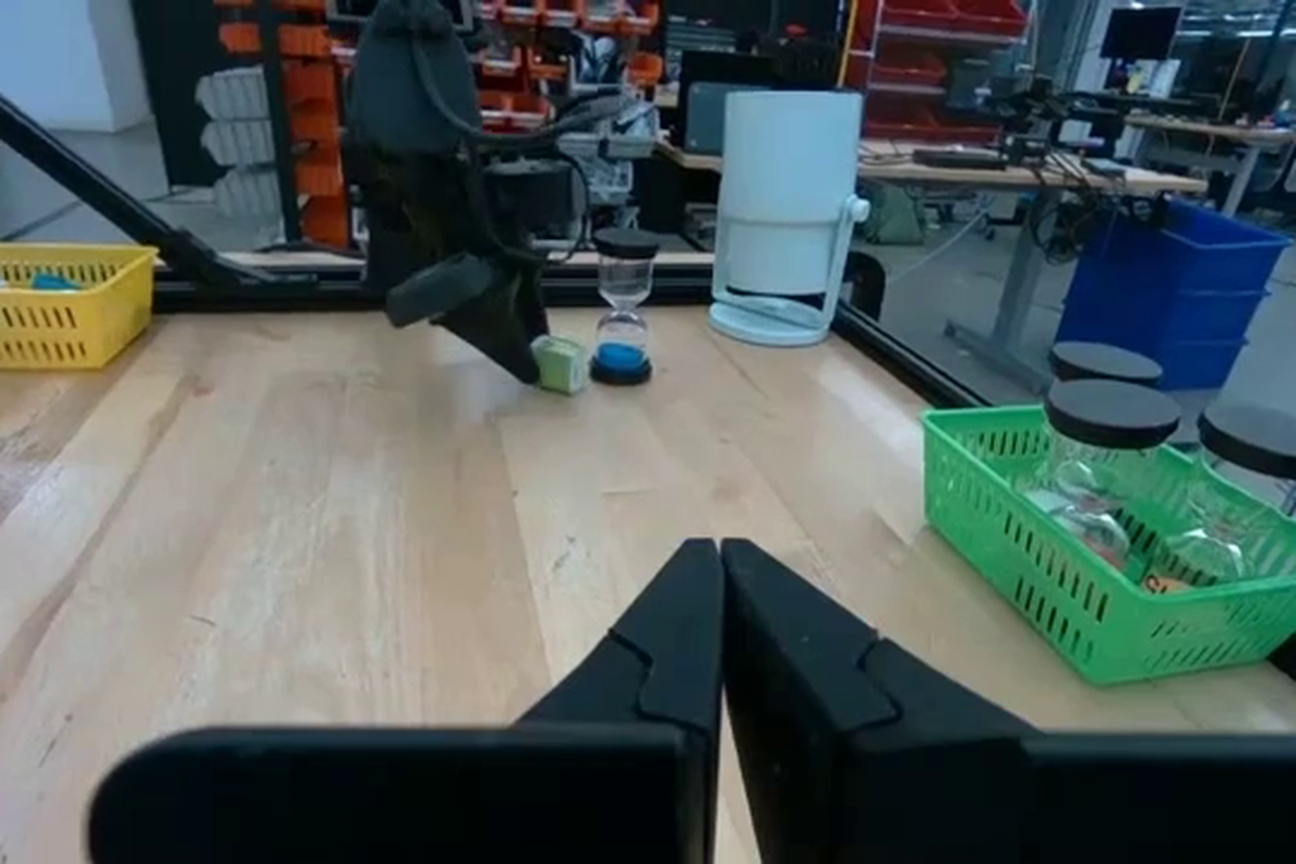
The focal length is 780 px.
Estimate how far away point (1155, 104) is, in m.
3.764
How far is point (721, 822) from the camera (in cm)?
24.5
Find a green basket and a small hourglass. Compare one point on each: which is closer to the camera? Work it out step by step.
Green basket: pixel (1129, 634), depth ≈ 28.8 cm
Small hourglass: pixel (627, 248), depth ≈ 50.6 cm
Depths: 28.8 < 50.6
Answer: green basket
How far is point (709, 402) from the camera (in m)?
0.528
